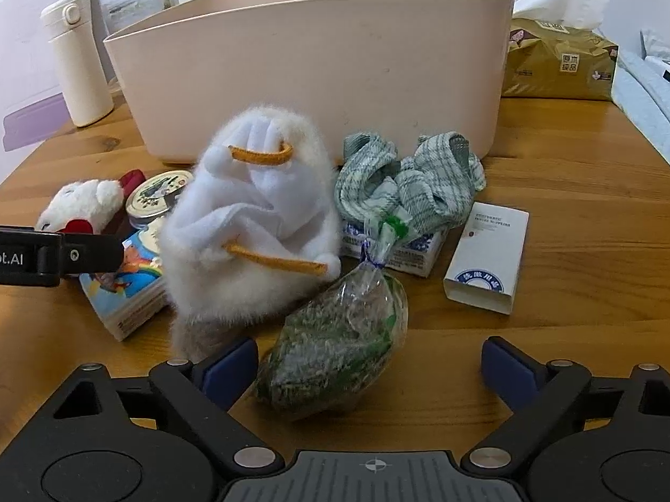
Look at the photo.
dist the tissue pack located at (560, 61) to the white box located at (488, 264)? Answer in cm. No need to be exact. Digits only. 27
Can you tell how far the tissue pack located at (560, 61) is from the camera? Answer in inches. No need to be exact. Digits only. 13
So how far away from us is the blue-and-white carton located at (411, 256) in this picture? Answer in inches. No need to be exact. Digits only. 7
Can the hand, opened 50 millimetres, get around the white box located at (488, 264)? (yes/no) yes
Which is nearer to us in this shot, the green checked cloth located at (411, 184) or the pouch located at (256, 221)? pouch
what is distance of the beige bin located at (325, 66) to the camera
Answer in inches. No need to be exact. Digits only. 8
